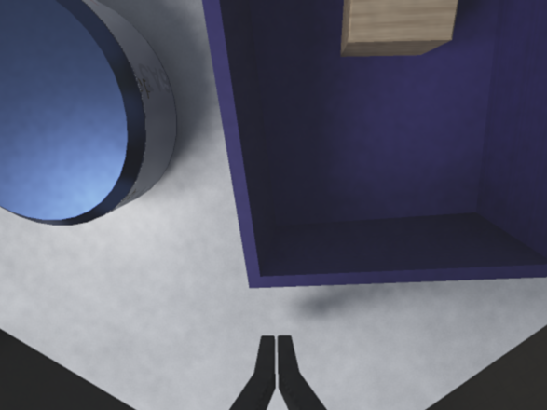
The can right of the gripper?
No
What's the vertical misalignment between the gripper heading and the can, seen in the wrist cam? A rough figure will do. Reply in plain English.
Looking through the wrist camera, the vertical separation between the gripper's forward line and the can is 10 cm up.
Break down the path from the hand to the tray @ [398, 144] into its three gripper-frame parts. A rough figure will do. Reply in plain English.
To bring the fingertips to the tray, the gripper must move 5 cm to the right, 9 cm up and 0 cm forward.
